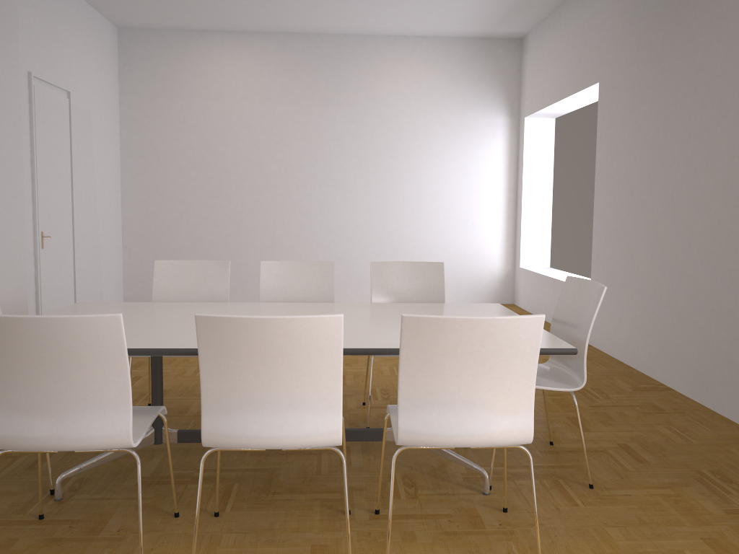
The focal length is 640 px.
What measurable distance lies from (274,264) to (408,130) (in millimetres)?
4779

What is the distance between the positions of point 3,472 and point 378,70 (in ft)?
21.6

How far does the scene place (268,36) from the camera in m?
8.18

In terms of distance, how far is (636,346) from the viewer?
5142mm

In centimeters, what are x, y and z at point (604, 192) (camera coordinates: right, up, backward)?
(212, 64, -578)

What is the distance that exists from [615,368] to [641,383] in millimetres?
429

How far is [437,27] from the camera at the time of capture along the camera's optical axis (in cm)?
790

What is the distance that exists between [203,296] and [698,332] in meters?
3.26

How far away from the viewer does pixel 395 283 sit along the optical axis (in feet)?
13.4

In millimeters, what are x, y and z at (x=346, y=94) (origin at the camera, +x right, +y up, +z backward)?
(-304, 2200, -8302)

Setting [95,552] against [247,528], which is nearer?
[95,552]

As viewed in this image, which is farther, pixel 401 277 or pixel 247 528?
pixel 401 277

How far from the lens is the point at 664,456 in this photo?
3.32 meters

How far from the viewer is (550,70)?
7256 mm

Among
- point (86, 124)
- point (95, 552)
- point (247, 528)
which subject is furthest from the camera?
point (86, 124)

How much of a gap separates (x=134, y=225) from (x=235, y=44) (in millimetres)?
2668

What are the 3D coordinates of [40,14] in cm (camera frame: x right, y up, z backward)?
(-307, 233, -596)

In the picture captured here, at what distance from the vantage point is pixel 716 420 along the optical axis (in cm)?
391

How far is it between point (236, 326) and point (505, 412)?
0.95 metres

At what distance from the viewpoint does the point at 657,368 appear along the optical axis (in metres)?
4.82

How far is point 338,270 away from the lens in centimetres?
849

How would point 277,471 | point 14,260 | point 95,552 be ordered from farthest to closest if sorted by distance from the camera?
point 14,260
point 277,471
point 95,552

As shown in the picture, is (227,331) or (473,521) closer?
(227,331)
